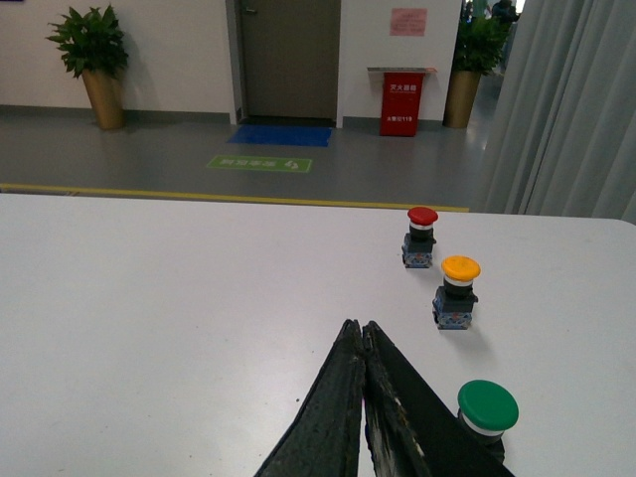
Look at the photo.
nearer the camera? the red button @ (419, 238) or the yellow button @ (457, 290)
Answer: The yellow button.
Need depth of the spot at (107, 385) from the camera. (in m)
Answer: It's roughly 0.355 m from the lens.
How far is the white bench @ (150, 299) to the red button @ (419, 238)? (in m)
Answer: It's about 0.333 m.
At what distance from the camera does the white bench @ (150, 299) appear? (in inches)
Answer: Somewhere near 18.1 in.
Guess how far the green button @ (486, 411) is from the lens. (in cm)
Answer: Around 24.7 cm.
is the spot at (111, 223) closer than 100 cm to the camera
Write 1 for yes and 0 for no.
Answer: 1
